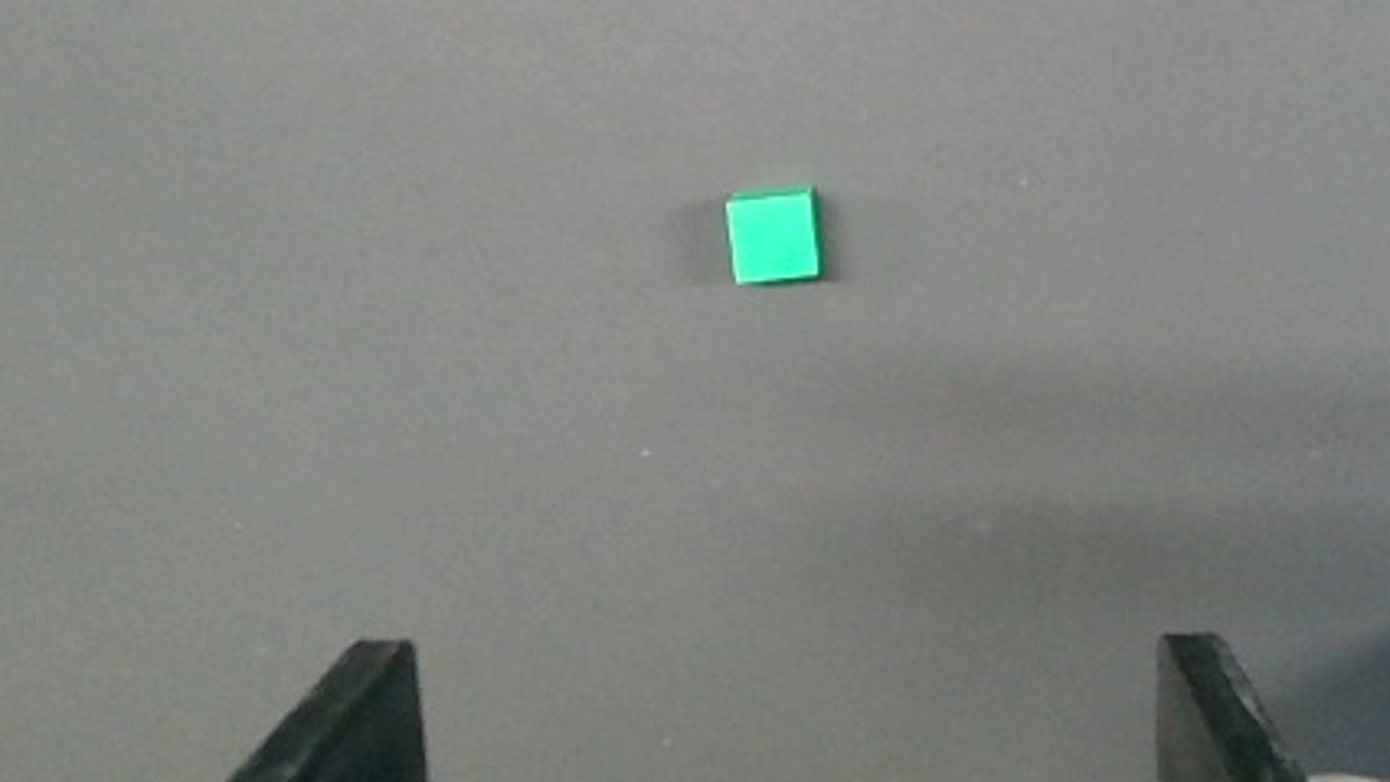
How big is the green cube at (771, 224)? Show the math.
Physical span ≈ 3.9 cm
Opposite edges: (769, 192), (777, 280)
Span in pixels = √((777 − 769)² + (280 − 192)²) = 88 px
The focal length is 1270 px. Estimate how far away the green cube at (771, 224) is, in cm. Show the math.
Depth = focal length × physical span ÷ span in pixels = 1270 × 3.9 ÷ 88 = 56.3 cm
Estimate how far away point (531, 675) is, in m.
0.598
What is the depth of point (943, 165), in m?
0.566
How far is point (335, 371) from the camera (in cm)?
57.6
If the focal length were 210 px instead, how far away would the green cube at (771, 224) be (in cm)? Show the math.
Depth = focal length × physical span ÷ span in pixels = 210 × 3.9 ÷ 88 = 9.3 cm
